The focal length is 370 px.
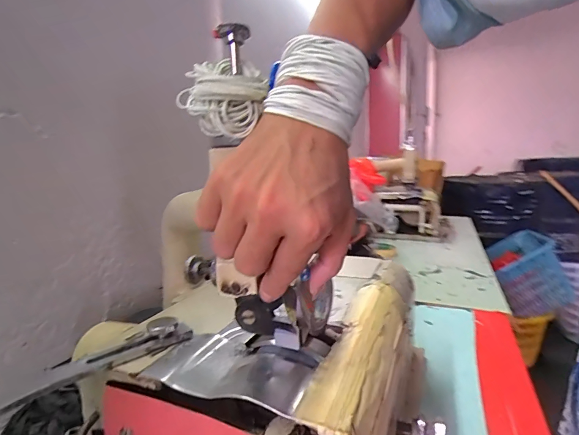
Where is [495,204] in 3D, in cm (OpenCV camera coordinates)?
(116.5, -7.4, 210.2)

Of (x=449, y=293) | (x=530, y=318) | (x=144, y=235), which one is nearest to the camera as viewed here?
(x=144, y=235)

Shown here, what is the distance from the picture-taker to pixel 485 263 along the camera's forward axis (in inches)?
37.88

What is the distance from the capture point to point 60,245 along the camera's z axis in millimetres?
465

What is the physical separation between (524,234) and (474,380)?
186.3 centimetres

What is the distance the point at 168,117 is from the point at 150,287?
0.995 feet

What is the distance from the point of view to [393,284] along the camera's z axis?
0.43 m

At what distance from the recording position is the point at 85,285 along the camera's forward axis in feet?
1.63

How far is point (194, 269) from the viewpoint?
29.4 centimetres

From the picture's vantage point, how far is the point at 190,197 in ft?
1.22

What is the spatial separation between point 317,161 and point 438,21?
18.6 cm

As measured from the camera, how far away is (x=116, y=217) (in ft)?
1.76

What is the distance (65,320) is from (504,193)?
224.2 centimetres

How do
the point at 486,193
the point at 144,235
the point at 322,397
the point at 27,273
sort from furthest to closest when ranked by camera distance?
the point at 486,193 > the point at 144,235 > the point at 27,273 > the point at 322,397

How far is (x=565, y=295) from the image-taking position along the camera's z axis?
1.67 meters

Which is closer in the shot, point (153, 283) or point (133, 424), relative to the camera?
point (133, 424)

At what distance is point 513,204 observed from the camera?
2022 mm

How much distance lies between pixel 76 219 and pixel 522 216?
222.2cm

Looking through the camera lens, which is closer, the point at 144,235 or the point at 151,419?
the point at 151,419

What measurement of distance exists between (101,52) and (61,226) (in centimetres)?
26.7

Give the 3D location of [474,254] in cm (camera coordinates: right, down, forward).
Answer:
(50.7, 10.1, 101.7)

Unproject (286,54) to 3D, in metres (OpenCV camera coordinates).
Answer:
(-0.002, -0.107, 0.244)
